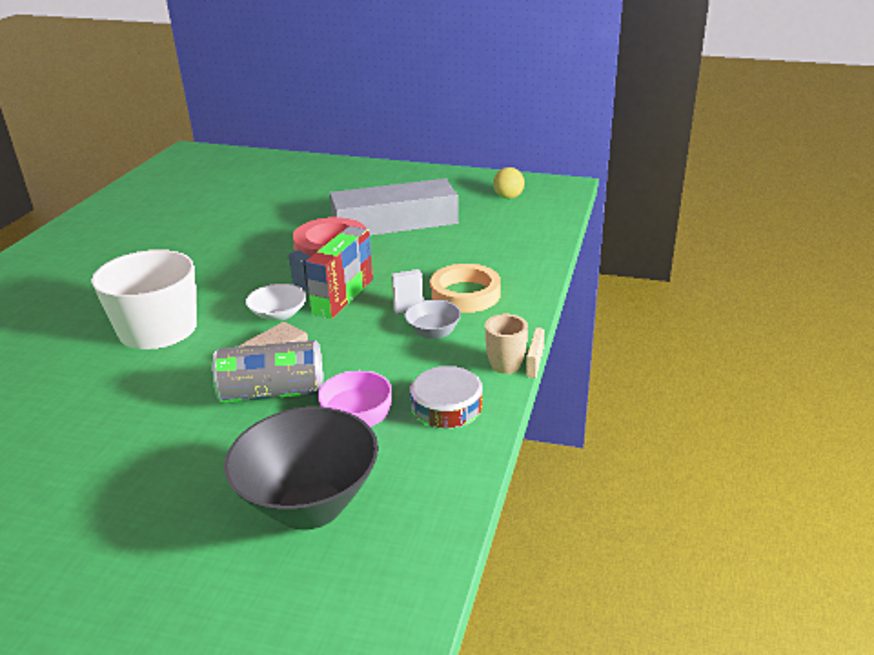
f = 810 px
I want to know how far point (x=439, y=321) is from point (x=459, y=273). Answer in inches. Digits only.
4.8

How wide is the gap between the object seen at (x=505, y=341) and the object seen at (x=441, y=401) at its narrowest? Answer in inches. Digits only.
1.8

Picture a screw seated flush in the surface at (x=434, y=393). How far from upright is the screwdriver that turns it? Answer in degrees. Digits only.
1

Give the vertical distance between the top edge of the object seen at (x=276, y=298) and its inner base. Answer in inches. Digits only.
1.0

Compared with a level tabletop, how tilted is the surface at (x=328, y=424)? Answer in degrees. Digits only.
63

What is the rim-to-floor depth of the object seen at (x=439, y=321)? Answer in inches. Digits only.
0.7

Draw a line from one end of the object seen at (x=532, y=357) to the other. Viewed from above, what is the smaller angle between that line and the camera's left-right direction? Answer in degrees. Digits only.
75

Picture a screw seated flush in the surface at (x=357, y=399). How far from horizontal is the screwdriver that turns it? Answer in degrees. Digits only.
90

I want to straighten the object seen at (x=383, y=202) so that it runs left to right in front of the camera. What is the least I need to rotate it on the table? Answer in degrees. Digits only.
15

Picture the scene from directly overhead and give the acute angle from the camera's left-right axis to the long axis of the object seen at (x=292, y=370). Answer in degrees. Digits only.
7

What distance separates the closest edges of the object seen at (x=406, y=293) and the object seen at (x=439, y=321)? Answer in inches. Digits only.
0.6

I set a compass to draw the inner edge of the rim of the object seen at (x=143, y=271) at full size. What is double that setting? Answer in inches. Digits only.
4.7

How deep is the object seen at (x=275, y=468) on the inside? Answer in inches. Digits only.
2.7

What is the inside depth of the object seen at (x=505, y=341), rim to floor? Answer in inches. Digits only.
2.3

